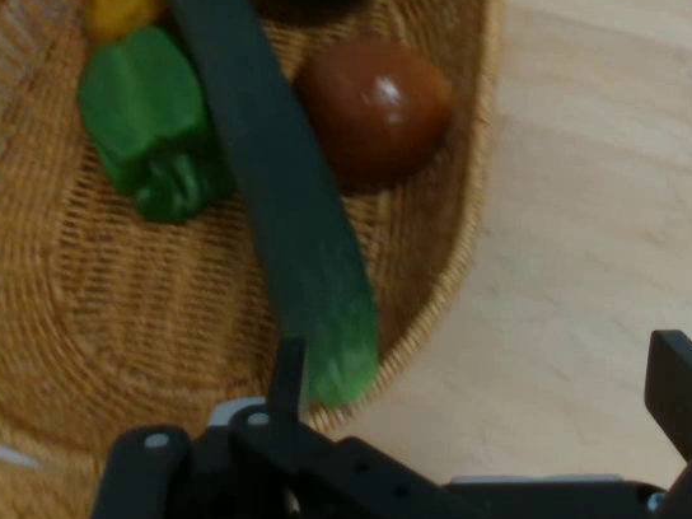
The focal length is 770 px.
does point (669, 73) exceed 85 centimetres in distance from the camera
No.

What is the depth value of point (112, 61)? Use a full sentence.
The z-distance from the camera to point (112, 61) is 37.1 centimetres.

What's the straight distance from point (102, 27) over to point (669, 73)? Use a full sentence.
The 3D distance between point (102, 27) and point (669, 73) comes to 30.1 centimetres.

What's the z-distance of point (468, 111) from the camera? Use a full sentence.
The z-distance from the camera to point (468, 111) is 34.6 centimetres.

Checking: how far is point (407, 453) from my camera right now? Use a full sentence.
As far as I can tell, point (407, 453) is 34.7 centimetres from the camera.

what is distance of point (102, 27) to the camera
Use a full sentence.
The distance from the camera to point (102, 27) is 39.8 centimetres.

